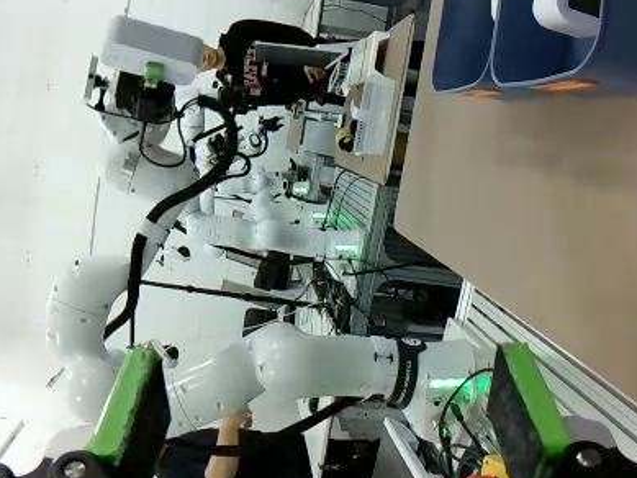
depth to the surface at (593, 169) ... 52.1 centimeters
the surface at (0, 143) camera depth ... 384.2 centimeters
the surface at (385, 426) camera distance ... 127.9 centimeters
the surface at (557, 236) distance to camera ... 57.1 centimeters
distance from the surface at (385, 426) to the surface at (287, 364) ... 44.6 centimeters
